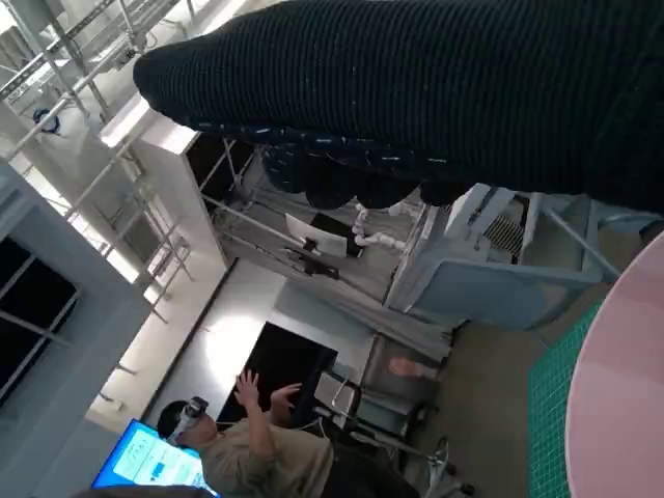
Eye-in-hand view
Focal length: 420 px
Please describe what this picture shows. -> The picture shows a tilted view of an indoor workspace with a dark ribbed, glove-like object across the top, a pink rounded object and a green gridded surface at the right, and a person wearing a headset with raised hands near the bottom.
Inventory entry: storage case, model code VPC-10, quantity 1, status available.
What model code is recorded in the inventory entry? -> The recorded model code is VPC-10.
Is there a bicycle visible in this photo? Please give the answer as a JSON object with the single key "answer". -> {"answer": "no"}
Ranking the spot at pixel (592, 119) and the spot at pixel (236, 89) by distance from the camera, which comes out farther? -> spot at pixel (236, 89)
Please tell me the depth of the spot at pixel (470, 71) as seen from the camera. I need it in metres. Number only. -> 0.069
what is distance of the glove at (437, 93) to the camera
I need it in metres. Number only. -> 0.072
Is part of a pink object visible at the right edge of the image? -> Yes, part of a pink object is visible at the right edge.
